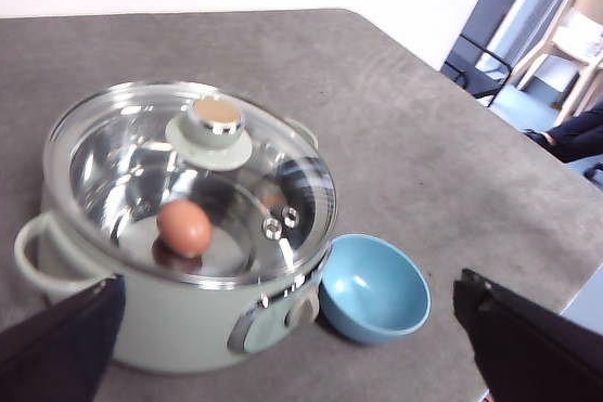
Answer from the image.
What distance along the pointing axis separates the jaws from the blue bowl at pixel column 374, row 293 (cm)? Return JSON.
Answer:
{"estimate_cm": 34.3}
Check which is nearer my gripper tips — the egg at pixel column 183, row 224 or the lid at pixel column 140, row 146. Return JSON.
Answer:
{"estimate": "egg"}
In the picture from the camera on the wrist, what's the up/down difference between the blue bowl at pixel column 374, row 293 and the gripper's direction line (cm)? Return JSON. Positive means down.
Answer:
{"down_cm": 22.0}
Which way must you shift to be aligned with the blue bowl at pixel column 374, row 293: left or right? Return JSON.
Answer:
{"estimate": "right"}
